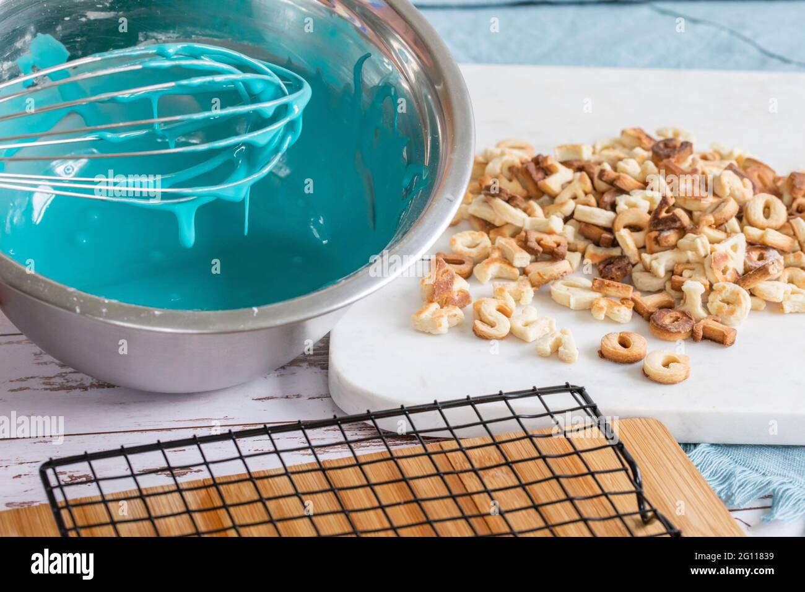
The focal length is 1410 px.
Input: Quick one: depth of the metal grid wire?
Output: About 607 millimetres
